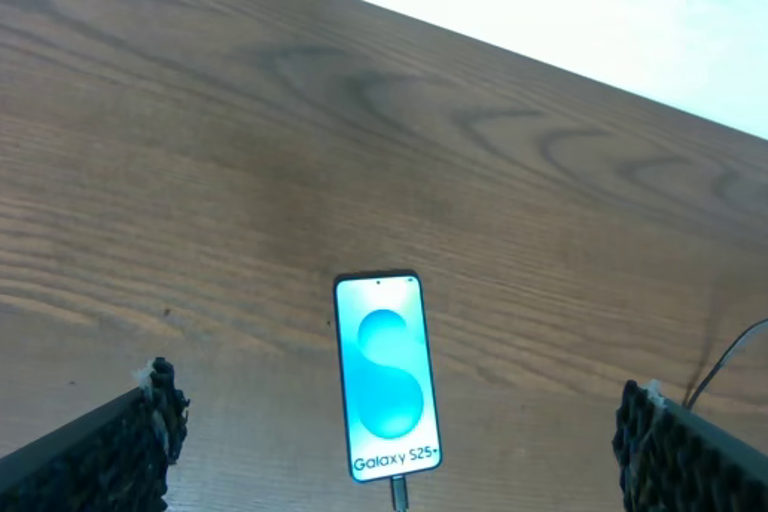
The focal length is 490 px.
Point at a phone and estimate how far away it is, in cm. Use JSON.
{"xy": [392, 423], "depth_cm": 38.3}
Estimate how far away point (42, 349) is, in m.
0.33
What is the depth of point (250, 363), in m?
0.37
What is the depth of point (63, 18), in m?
0.39
